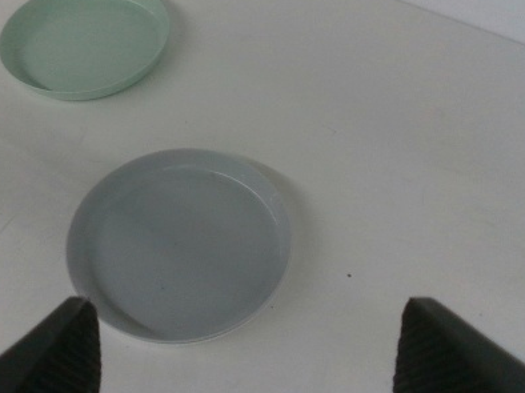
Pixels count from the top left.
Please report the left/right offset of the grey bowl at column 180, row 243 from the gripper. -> left: 3.7cm
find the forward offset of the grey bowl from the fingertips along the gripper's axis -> ~35.4cm
